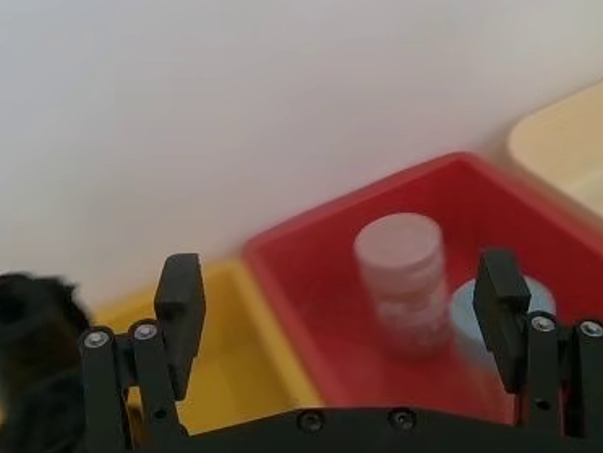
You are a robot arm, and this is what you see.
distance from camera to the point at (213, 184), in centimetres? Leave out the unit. 42.2
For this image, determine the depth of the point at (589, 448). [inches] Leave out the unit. 4.3
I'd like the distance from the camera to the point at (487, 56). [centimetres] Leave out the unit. 45.2
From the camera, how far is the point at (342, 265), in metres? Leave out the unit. 0.482
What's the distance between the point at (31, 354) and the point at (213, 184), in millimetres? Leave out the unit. 181
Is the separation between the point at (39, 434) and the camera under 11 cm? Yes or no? No.
